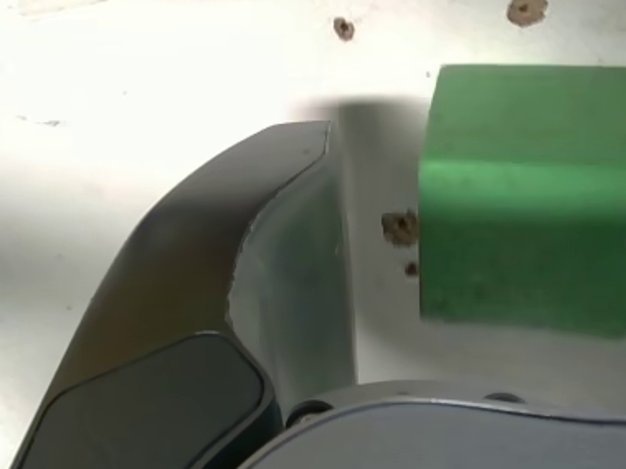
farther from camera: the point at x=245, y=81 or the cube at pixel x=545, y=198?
The point at x=245, y=81, I'd say.

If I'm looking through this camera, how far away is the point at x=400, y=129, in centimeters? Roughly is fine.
Close to 15 cm.

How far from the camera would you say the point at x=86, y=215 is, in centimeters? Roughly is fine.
About 20 cm from the camera.

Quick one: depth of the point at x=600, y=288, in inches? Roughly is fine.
Roughly 4 in from the viewpoint.

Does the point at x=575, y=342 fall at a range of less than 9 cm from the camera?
no

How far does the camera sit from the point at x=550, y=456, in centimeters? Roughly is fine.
I'd say 6 cm.

